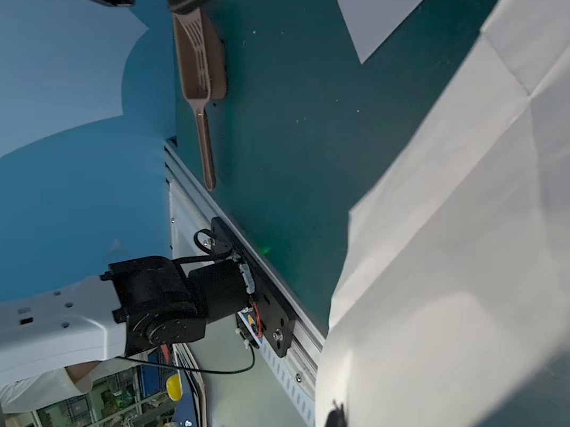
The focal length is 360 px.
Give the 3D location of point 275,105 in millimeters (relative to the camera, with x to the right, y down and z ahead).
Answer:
(-5, -94, 346)

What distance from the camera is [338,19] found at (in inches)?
10.09

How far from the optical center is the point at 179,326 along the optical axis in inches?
15.34

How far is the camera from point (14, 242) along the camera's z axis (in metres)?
0.634

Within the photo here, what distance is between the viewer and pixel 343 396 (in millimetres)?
94

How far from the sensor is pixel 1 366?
316 mm

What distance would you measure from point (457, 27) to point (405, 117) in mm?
54

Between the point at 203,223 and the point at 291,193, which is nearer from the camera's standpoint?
the point at 291,193

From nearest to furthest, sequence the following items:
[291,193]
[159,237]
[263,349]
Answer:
[291,193] < [263,349] < [159,237]

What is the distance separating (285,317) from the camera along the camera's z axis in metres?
0.388

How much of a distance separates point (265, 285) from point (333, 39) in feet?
0.828

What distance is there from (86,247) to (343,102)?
0.589 metres

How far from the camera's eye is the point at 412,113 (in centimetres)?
21.4

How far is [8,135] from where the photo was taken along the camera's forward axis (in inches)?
22.07

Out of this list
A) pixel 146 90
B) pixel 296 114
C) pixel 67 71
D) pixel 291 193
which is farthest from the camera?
pixel 146 90

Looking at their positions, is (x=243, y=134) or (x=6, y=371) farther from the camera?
(x=243, y=134)

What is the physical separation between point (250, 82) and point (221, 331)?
383mm

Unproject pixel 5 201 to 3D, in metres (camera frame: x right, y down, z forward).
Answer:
(-0.402, -0.015, 0.599)

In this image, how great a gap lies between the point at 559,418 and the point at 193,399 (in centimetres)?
72.7

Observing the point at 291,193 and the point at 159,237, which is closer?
the point at 291,193

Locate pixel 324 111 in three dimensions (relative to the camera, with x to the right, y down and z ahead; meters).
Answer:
(0.034, -0.076, 0.287)

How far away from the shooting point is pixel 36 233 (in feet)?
2.107

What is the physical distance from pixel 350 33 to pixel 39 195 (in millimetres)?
563
